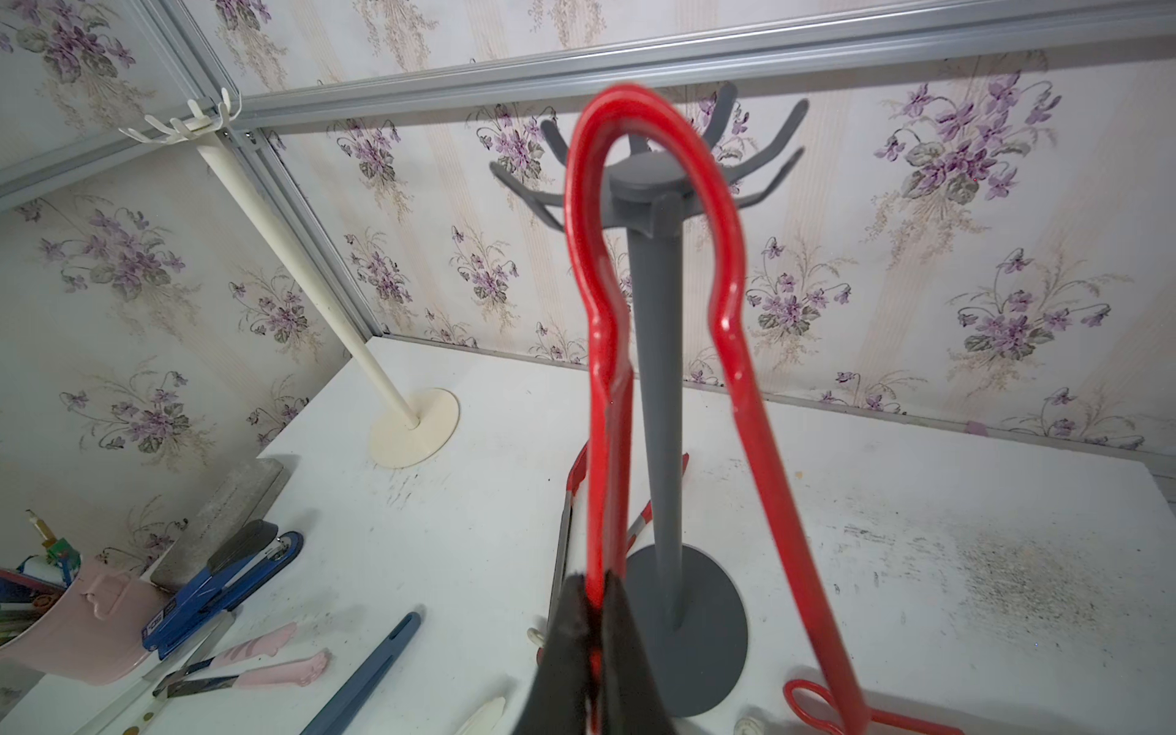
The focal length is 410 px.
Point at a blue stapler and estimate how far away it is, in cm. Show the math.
Position in the image: (251, 557)
Endpoints: (203, 568), (236, 606)
Size in pixels = √((236 - 203)² + (606 - 568)²) = 50 px
True size ≈ 5.6 cm
Distance = focal length · true size / size in pixels = 410 · 5.6 / 50 = 45.9 cm
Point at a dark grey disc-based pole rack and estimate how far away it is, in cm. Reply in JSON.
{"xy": [696, 608], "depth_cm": 40.7}
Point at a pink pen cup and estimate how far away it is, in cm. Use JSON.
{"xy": [108, 614], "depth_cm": 42.7}
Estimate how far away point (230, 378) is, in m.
0.645
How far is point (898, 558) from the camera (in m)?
0.413
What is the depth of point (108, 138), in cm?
47.8
